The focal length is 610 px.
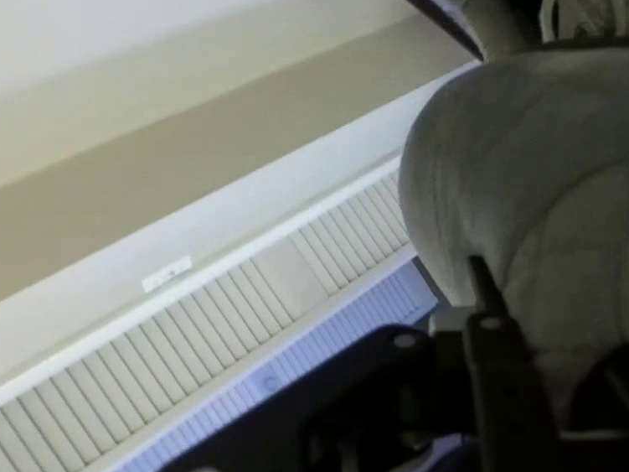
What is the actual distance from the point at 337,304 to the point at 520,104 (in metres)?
1.515

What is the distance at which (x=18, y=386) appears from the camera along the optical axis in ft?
4.266

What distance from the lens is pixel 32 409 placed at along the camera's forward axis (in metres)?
1.341

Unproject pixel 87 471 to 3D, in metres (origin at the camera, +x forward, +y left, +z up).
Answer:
(1.365, 0.466, -0.490)

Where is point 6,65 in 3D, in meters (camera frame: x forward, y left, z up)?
(1.016, 0.472, 0.265)

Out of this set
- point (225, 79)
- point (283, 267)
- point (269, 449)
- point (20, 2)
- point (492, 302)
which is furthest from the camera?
point (283, 267)

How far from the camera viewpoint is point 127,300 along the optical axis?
1360 mm

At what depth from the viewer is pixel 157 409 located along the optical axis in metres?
1.440

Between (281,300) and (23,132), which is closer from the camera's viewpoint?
(23,132)

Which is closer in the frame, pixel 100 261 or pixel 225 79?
pixel 100 261

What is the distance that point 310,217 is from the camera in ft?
5.391

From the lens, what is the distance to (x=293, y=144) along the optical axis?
135.3 centimetres

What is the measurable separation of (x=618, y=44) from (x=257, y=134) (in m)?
1.251

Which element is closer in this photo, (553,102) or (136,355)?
(553,102)

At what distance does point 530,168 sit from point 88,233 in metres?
1.120

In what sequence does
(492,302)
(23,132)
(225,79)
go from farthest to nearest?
(225,79)
(23,132)
(492,302)

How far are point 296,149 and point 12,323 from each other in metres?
0.622

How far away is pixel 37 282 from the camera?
1.096 meters

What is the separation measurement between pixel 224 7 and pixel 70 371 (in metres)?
0.823

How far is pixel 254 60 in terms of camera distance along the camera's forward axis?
1433mm

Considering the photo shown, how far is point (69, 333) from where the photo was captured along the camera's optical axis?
1.300 metres

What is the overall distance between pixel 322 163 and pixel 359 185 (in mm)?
239

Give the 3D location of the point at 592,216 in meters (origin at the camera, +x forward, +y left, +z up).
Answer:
(0.112, -0.053, 0.004)
